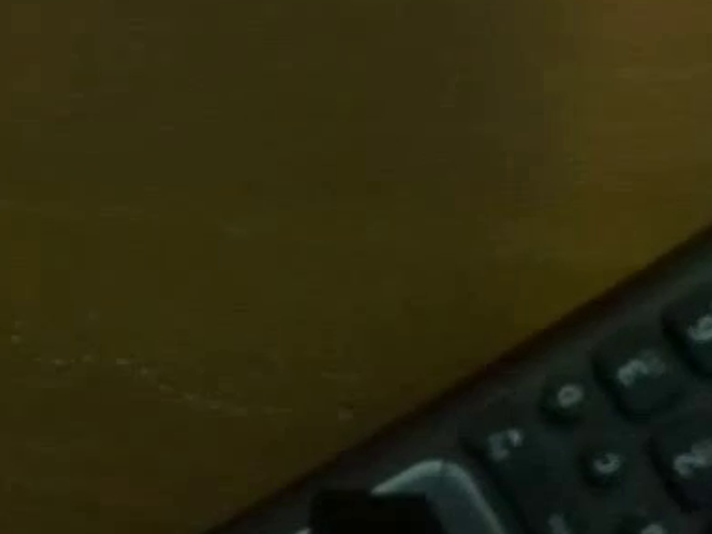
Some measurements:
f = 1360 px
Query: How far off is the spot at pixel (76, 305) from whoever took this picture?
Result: 0.216m, roughly.
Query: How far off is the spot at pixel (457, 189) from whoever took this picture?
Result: 0.210m, roughly.
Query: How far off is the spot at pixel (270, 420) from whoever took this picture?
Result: 0.209m, roughly.
